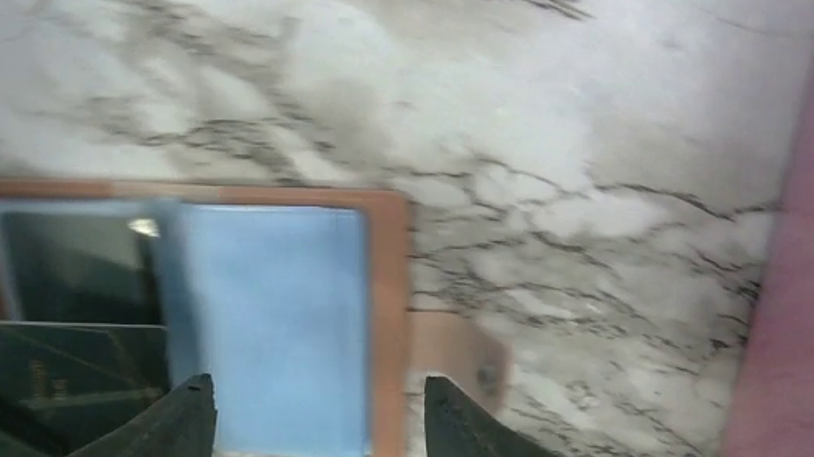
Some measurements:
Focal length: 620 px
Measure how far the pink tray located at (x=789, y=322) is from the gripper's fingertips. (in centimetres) It's 13.0 cm.
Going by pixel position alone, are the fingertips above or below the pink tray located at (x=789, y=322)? The fingertips appear below the pink tray located at (x=789, y=322) in the picture.
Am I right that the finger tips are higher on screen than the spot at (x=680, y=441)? Yes.
